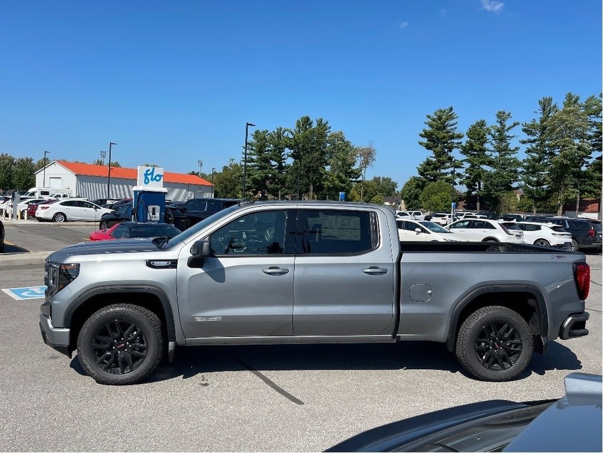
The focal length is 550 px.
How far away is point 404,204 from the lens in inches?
3063

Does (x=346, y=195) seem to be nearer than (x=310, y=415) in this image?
No

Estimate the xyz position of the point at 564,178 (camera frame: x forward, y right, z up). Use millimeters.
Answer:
(59438, 28414, 5187)

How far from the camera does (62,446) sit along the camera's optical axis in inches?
156

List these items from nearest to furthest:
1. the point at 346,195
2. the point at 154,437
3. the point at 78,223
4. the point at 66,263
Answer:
the point at 154,437, the point at 66,263, the point at 78,223, the point at 346,195

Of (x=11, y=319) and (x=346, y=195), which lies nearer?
(x=11, y=319)

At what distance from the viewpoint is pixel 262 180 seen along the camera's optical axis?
2702 inches

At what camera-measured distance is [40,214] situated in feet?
112

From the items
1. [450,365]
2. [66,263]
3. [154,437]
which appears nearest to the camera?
[154,437]

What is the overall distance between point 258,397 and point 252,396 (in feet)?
0.21

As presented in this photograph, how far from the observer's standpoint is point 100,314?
528cm

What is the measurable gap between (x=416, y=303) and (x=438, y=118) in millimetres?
67584

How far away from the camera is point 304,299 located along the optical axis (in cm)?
543

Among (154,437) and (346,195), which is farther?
(346,195)

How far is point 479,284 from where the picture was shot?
18.5ft

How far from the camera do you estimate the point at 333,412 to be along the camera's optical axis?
473 centimetres

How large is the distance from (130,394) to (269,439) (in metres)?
1.63

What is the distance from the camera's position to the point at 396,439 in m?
2.46

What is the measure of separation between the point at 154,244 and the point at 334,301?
200 cm

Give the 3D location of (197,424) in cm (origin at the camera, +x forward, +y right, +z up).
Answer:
(442, -84, -159)

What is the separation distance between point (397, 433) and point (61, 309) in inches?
151

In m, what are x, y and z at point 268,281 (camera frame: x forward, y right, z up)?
(5.39, -0.32, -0.53)

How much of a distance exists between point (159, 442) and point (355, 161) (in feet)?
228
